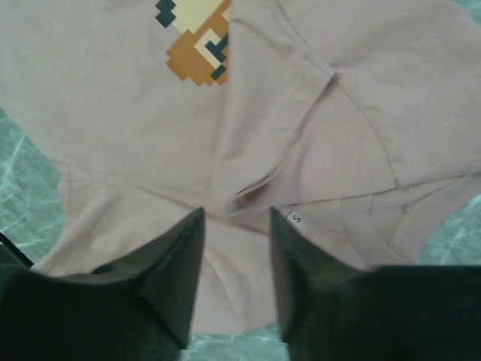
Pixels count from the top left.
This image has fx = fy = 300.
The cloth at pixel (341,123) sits 14 centimetres from the gripper's fingertips.
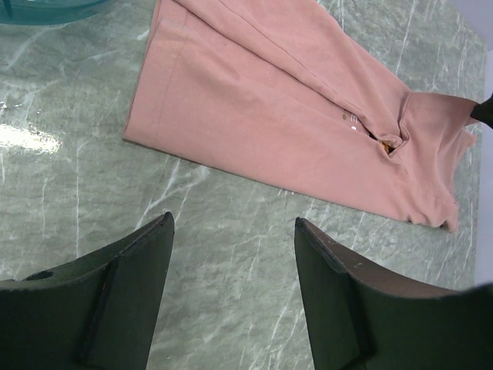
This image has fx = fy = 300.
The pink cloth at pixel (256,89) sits 22 centimetres from the gripper's fingertips.
